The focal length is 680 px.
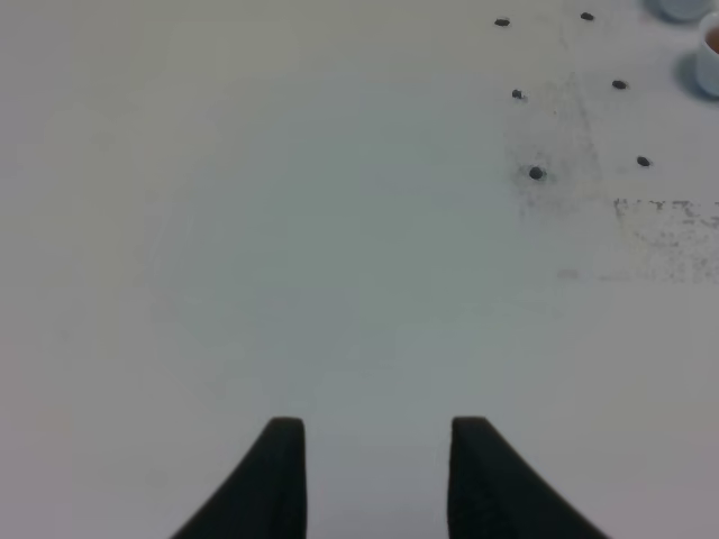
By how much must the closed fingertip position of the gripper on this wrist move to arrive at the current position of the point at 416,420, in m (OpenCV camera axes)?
(0.022, 0.043, 0.216)

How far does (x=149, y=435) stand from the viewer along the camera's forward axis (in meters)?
0.33

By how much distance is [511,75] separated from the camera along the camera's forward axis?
1.613 feet

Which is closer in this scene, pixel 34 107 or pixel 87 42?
pixel 34 107

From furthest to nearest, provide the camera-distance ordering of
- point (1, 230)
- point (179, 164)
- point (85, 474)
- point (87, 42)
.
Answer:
point (87, 42) > point (179, 164) > point (1, 230) > point (85, 474)

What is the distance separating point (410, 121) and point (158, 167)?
0.549ft

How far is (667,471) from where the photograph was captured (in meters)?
0.33

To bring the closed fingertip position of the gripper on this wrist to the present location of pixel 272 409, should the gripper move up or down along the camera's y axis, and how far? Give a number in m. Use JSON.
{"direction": "down", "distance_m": 0.038}

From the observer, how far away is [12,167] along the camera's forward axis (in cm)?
42.7

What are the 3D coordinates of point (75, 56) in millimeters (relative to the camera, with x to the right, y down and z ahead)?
(-206, -154, 489)

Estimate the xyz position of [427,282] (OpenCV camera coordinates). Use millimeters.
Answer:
(35, 5, 388)

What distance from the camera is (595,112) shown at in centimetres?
47.3

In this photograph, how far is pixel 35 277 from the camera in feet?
1.25

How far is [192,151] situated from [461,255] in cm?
18.5

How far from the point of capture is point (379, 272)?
1.284 feet

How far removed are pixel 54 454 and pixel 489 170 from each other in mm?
296

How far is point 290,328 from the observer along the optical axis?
368 mm

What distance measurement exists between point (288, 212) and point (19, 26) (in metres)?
0.27

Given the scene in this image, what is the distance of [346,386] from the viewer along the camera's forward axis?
1.147 ft

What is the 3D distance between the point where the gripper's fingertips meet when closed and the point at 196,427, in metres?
0.23

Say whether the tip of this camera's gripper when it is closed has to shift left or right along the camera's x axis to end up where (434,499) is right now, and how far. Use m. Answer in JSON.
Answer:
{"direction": "right", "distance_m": 0.028}

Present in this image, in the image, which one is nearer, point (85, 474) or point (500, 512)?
point (500, 512)

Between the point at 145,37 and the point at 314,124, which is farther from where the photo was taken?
the point at 145,37

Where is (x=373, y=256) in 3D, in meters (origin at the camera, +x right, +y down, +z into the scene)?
(0.004, -0.010, 0.397)

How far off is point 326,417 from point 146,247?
0.488ft

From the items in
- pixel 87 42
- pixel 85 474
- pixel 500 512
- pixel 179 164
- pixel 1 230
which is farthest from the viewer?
pixel 87 42

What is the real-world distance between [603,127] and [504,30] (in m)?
0.12
